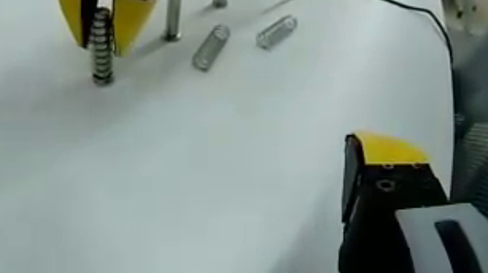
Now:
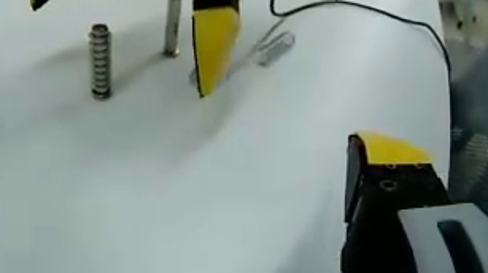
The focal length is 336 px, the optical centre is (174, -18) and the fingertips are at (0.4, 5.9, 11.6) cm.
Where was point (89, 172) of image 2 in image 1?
[90, 160]
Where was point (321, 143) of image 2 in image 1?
[323, 130]
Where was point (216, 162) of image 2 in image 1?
[218, 149]
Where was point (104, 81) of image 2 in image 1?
[105, 65]
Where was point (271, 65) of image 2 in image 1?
[272, 49]
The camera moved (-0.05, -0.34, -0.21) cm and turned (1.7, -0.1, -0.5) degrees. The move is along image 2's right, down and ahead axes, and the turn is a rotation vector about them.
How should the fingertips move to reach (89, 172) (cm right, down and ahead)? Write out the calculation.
Same point in image 1: (90, 160)
Lens distortion: too large to triangulate
Estimated depth ≈ 17.1 cm
Right of the camera ≈ -5.0 cm
Down from the camera ≈ 11.2 cm
Offset = (right, down, depth) - fingertips = (-5.0, 11.2, 17.1) - (0.4, 5.9, 11.6) = (-5.4, 5.3, 5.5) cm
Between the fingers? no
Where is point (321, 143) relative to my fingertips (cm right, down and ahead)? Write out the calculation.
Same point in image 1: (323, 130)
Lens distortion: too large to triangulate
Estimated depth ≈ 19.9 cm
Right of the camera ≈ 10.3 cm
Down from the camera ≈ 11.3 cm
Offset = (right, down, depth) - fingertips = (10.3, 11.3, 19.9) - (0.4, 5.9, 11.6) = (9.9, 5.4, 8.3) cm
Between the fingers? no
